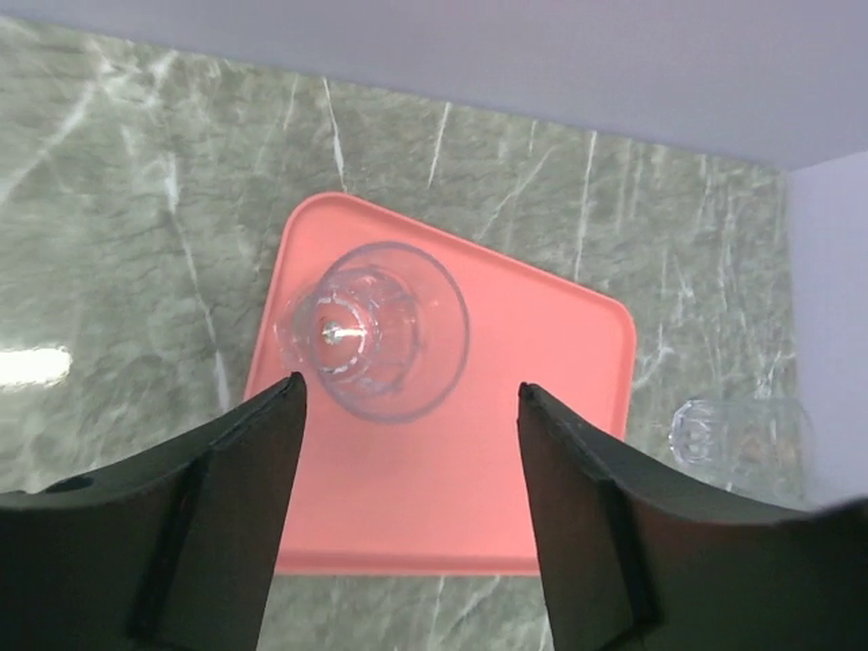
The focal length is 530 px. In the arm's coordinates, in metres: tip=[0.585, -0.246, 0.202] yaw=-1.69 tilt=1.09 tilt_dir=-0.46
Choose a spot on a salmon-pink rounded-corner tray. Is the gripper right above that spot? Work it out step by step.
Salmon-pink rounded-corner tray: at (423, 495)
Going straight down, the gripper lands at: (253, 386)
Offset right in the image ≈ 0.113 m
Offset up in the image ≈ -0.072 m
Image right, in the arm's axes = (cos(yaw), sin(yaw)) = (cos(-1.69), sin(-1.69)) = (-0.119, -0.993)
Image up, in the arm's axes = (-sin(yaw), cos(yaw)) = (0.993, -0.119)
Move = offset right × image right + offset up × image up = 0.113 × (-0.119, -0.993) + (-0.072) × (0.993, -0.119) = (-0.085, -0.104) m
Goal = tip + move = (0.585, -0.246) + (-0.085, -0.104) = (0.500, -0.350) m
Length of the move = √((-0.085)² + (-0.104)²) = 0.134 m
Lined up (within 0.02 m)? 0.134 ≥ 0.02, so no
